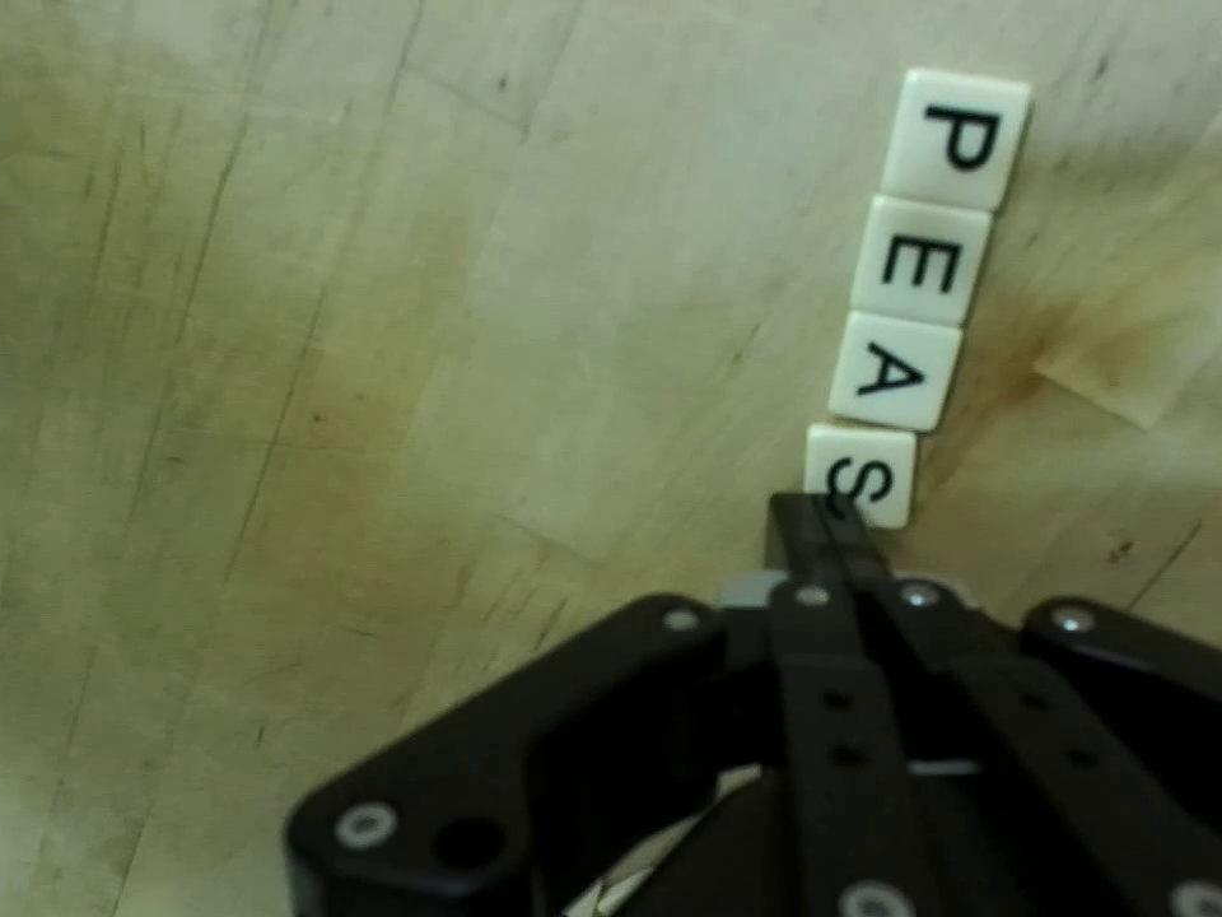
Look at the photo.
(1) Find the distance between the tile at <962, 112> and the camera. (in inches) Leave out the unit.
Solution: 5.6
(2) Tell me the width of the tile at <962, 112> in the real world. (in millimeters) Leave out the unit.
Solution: 19
